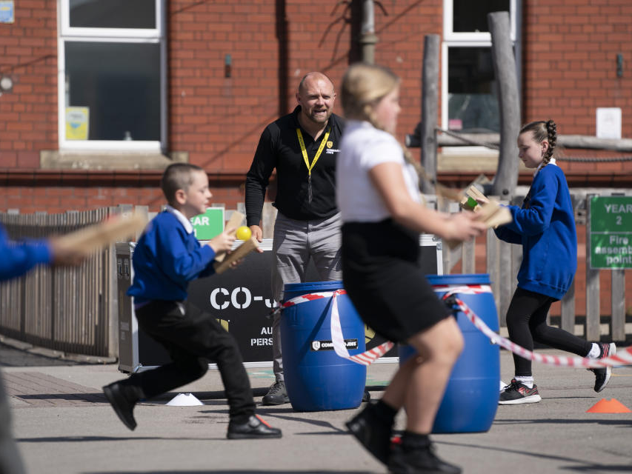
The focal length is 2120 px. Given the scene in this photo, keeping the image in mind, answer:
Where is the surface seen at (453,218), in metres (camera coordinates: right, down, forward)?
(0.53, -0.07, 8.18)

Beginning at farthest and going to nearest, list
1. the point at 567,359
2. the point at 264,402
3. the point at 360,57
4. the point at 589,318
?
1. the point at 360,57
2. the point at 589,318
3. the point at 264,402
4. the point at 567,359

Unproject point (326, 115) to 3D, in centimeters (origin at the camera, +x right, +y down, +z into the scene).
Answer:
(7, -77, 1339)

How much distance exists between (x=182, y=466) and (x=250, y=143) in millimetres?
16223

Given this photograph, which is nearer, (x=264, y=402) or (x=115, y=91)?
(x=264, y=402)

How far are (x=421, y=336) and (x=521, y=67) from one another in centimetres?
1804

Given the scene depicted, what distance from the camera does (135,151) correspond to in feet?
83.8

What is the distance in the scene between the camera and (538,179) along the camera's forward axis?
12.5 meters

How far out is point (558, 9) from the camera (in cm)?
2556

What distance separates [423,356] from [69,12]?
1803 cm

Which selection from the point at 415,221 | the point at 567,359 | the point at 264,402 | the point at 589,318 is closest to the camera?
the point at 415,221

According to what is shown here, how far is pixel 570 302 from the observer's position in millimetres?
21093

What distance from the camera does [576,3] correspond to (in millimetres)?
25574

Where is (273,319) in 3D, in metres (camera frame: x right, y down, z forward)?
(-0.29, 0.56, 14.42)

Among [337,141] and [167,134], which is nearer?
[337,141]

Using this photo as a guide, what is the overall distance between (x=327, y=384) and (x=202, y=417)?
77 centimetres

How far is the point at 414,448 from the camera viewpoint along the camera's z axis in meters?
8.07

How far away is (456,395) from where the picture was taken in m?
10.4

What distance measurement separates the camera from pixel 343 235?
8343mm

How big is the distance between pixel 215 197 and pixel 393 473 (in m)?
17.0

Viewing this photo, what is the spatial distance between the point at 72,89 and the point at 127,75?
773 mm

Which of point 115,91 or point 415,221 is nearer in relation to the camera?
point 415,221

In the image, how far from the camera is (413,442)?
8092 millimetres
